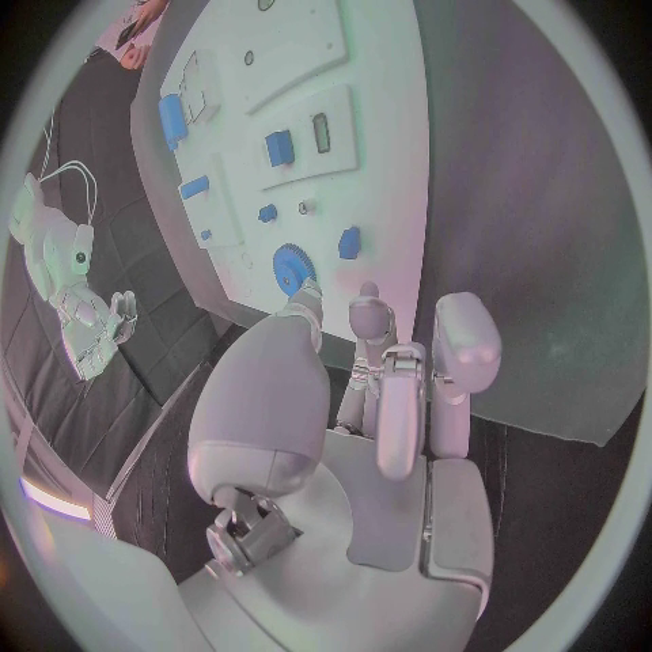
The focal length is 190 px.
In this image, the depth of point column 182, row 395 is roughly 40.0 in.
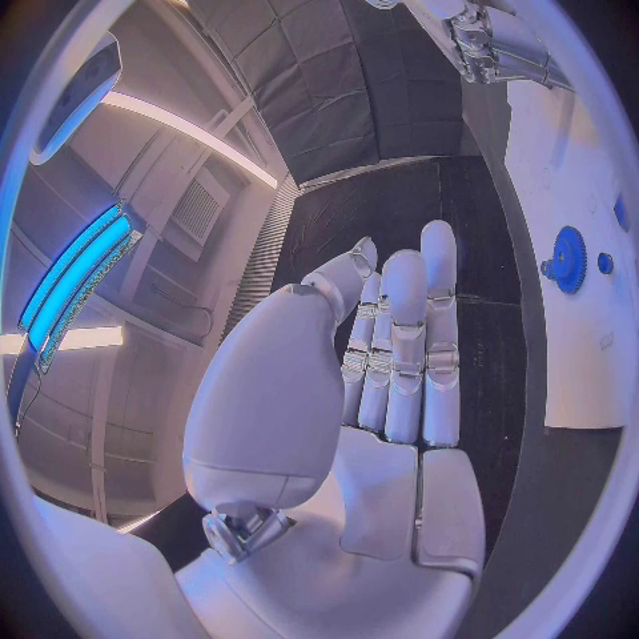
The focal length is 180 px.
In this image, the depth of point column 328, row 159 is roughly 48.2 in.
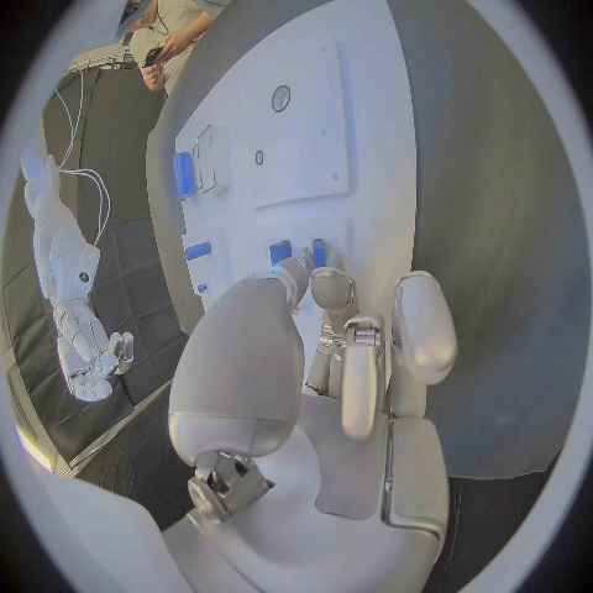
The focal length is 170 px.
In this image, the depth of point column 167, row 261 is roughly 18.6 in.
